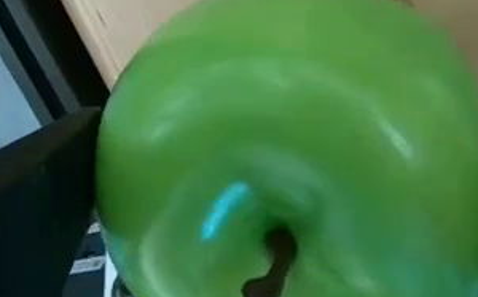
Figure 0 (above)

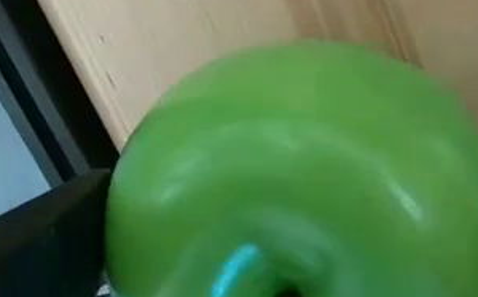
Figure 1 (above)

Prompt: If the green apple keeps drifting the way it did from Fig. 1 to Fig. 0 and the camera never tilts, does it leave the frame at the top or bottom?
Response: top

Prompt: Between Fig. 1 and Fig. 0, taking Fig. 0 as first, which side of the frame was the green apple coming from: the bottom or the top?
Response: the top

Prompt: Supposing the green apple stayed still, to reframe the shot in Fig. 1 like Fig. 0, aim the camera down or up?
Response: down

